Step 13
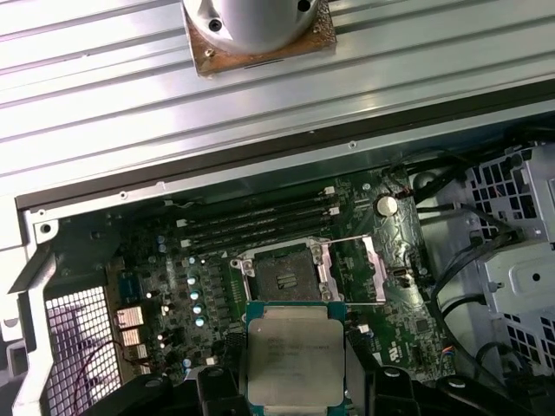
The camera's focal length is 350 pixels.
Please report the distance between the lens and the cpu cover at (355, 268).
13.5 inches
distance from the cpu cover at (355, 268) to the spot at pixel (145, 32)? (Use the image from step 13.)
13.7 inches
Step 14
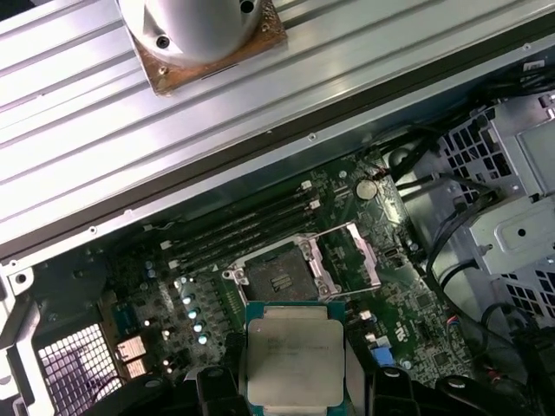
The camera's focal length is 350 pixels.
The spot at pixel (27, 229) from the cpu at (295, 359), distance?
14.0 inches
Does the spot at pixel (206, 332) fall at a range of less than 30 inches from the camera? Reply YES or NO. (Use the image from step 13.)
YES
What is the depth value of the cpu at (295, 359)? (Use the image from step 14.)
5.9 inches
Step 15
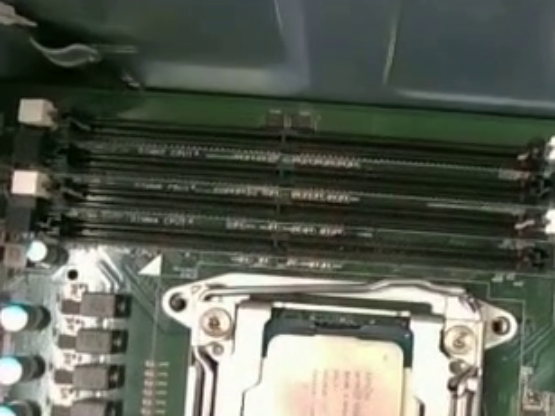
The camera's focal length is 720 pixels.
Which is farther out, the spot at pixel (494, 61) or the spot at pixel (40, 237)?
the spot at pixel (40, 237)
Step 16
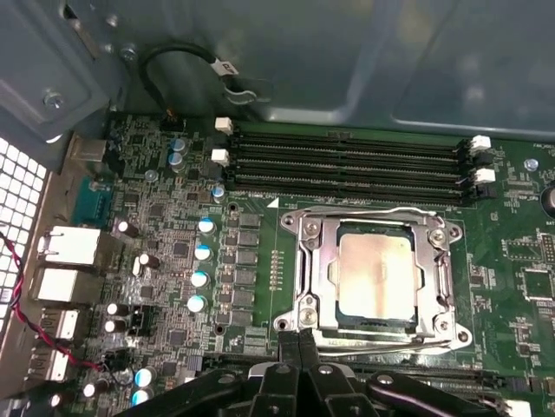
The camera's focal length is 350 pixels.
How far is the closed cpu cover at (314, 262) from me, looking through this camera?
7.2 inches
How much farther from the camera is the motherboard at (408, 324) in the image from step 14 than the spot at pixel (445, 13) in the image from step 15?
7.0 inches
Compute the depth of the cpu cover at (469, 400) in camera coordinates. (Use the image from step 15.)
7.6 inches
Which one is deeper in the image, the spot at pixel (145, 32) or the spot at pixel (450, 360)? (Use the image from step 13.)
the spot at pixel (145, 32)
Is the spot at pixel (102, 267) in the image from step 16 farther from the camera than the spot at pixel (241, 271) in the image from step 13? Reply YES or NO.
NO
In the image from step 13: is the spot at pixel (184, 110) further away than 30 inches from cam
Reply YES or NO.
NO
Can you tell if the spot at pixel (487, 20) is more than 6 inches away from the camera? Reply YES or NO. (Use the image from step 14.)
YES
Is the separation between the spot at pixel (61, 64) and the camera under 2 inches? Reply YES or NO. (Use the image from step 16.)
NO
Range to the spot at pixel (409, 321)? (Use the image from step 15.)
7.9 inches
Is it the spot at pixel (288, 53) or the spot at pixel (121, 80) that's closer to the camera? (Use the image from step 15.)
the spot at pixel (288, 53)
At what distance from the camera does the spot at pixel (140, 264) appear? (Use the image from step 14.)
13.5 inches
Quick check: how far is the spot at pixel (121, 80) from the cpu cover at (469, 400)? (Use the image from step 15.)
5.5 inches
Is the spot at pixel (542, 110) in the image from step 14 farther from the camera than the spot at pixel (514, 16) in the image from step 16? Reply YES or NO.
YES
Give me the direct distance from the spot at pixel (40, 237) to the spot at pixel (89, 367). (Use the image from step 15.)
1.6 inches
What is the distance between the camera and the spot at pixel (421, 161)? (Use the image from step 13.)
14.3 inches
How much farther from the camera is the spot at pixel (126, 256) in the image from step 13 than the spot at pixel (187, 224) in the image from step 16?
6.0 inches
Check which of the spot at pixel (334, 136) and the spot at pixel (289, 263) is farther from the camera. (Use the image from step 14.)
the spot at pixel (289, 263)
